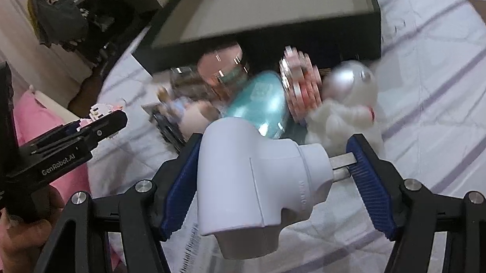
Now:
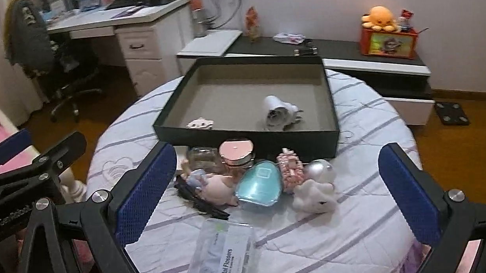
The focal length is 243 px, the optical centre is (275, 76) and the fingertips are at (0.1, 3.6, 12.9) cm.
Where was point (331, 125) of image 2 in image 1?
[369, 6]
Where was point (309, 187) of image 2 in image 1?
[326, 116]
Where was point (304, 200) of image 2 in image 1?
[322, 139]
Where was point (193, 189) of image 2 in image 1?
[173, 128]
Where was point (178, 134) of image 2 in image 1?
[157, 56]
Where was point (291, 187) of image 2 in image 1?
[300, 115]
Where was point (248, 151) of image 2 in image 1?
[235, 60]
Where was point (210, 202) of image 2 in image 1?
[185, 142]
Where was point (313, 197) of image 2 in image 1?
[333, 133]
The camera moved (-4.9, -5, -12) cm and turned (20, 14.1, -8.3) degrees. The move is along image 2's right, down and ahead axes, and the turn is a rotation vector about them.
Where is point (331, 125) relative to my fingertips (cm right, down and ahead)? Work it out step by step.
Match in image 1: (369, 6)
Lens distortion: too large to triangulate
Depth by eye ≈ 37.9 cm
Right of the camera ≈ 9.0 cm
Down from the camera ≈ 7.9 cm
From the fingertips = (right, down, depth) - fingertips = (9.0, 7.9, 37.9) - (0.1, 3.6, 12.9) = (8.9, 4.3, 25.0) cm
Would the fingertips close on that exact spot? no
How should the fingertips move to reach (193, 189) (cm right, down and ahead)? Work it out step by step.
Match in image 1: (173, 128)
Lens distortion: large, but it mostly cancels out here
Corrected for the turn = (173, 128) rotated by (-20, -14.1, 8.3) degrees = (51, 220)
Disparity in x = 51 - 193 = -142 px
Pixels from centre = 51 - 275 = -224 px
Depth = (focal length × move right - pixels from centre × move ahead) / disparity = (243 × (-4.9) - (-224) × (-12)) / (-142) = (-1190.7 - 2688) / (-142) = -3878.7 / (-142) = 27.3 cm
Right of the camera ≈ -10.5 cm
Down from the camera ≈ 14.4 cm
From the fingertips = (right, down, depth) - fingertips = (-10.5, 14.4, 27.3) - (0.1, 3.6, 12.9) = (-10.6, 10.8, 14.4) cm
Would the fingertips close on that exact spot? no
